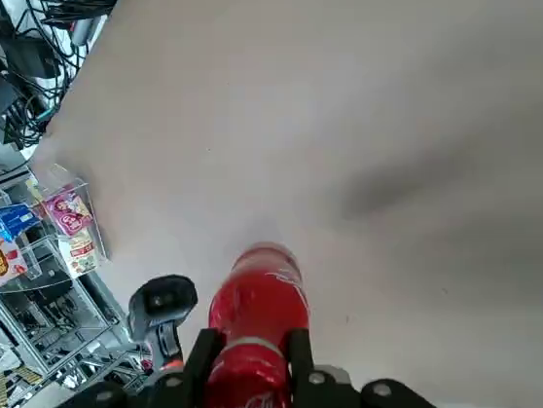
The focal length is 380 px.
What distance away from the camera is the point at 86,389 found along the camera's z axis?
10.5 cm

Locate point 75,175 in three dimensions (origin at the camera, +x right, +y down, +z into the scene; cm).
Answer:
(-58.2, -8.4, 112.4)

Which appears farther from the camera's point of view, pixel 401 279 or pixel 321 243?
pixel 321 243

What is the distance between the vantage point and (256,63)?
547 mm

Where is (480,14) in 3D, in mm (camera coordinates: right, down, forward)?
(201, -183, 361)

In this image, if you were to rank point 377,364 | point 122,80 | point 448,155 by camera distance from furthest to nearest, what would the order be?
point 122,80, point 377,364, point 448,155

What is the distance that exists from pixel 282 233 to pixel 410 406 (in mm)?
587

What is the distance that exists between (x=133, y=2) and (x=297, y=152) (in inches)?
15.18

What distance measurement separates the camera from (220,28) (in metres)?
0.559

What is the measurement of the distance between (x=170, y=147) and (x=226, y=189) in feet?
0.507

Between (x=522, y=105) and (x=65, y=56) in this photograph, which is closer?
(x=522, y=105)

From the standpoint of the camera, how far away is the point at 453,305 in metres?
0.526

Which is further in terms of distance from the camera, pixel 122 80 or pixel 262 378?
pixel 122 80

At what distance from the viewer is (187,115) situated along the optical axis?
691mm

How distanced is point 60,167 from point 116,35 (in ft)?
2.020

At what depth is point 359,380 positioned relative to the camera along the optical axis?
738mm

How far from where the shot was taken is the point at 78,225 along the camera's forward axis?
1145 mm

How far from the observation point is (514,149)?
1.290 ft

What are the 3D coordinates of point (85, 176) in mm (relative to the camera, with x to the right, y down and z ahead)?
(-536, -78, 1089)

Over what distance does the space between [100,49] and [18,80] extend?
41.8 cm

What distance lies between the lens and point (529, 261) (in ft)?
1.425

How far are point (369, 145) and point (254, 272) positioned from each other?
0.352 meters

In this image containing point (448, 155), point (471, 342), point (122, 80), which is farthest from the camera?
point (122, 80)
